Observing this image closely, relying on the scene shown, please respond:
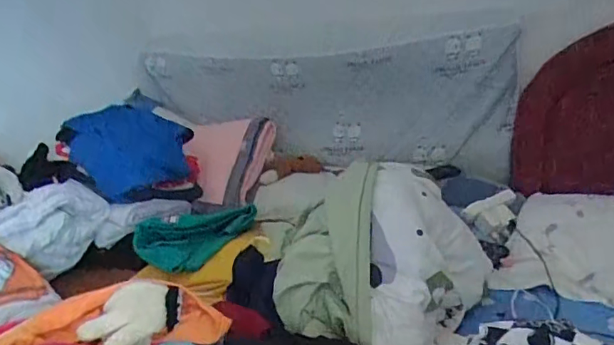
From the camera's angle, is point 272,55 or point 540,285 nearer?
point 540,285

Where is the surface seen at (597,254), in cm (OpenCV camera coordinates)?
(60.8, 17.2, 107.5)

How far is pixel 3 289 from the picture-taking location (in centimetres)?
103.9

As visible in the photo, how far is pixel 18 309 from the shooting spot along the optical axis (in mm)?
975

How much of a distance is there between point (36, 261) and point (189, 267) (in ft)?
1.26

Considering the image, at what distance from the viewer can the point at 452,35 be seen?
153.1cm

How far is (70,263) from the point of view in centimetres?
128.3

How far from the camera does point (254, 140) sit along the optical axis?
170.6 cm

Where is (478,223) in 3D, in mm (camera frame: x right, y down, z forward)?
(443, 132, 1329)

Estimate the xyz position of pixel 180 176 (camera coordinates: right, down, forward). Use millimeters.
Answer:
(-372, 12, 1514)

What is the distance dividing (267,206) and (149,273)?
25.87 inches

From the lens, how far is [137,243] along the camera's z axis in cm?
120.2

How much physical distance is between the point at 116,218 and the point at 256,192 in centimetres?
48.6

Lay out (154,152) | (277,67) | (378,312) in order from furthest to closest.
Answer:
(277,67) > (154,152) > (378,312)

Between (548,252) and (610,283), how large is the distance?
0.414 feet

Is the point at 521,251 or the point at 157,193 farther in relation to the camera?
the point at 157,193

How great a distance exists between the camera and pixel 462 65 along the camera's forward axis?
5.427 ft

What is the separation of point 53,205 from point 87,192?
0.485ft

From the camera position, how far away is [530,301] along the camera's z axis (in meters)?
1.01

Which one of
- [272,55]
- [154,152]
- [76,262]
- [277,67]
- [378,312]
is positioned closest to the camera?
[378,312]

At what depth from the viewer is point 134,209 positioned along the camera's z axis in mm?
1408

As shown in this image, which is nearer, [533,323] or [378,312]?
[533,323]

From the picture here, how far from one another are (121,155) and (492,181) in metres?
1.09
